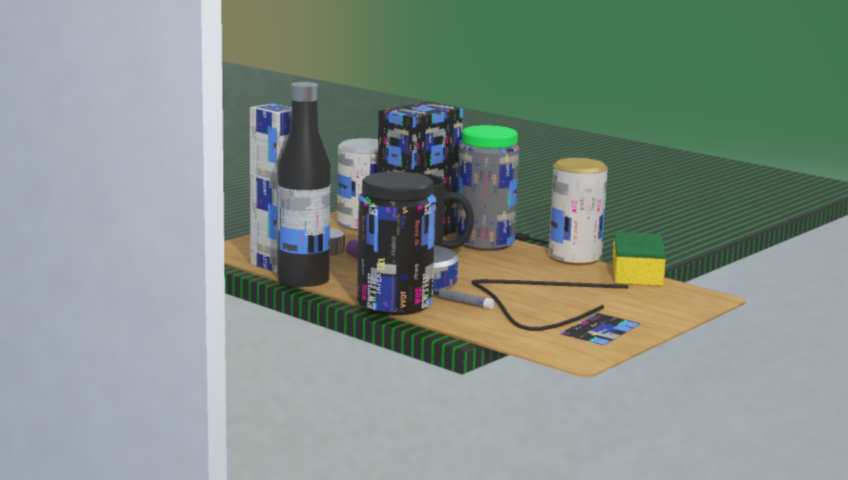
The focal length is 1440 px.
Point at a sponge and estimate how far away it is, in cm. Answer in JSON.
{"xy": [638, 259], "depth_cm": 169.4}
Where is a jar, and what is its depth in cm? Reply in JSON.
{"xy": [396, 243], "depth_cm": 154.8}
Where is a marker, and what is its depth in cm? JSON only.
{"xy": [464, 298], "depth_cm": 161.4}
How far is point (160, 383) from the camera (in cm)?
124.7
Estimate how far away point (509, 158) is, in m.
1.790
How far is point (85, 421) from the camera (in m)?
1.337
